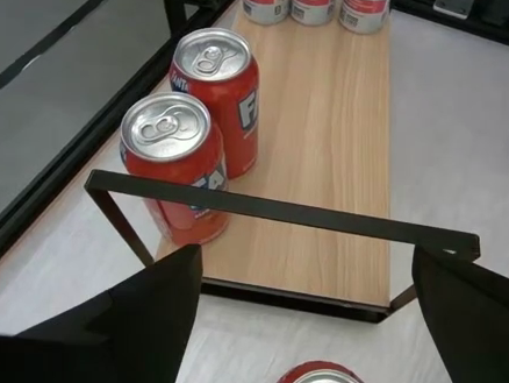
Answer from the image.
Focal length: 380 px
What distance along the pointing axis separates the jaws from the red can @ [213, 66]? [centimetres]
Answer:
17.1
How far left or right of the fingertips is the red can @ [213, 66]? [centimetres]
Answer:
left by 4.9
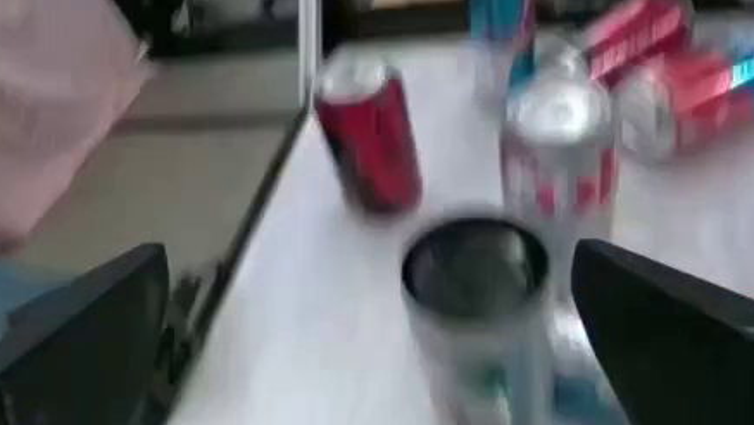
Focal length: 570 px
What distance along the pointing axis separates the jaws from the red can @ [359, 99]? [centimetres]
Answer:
26.4
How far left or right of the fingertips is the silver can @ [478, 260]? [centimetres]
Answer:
right by 5.0
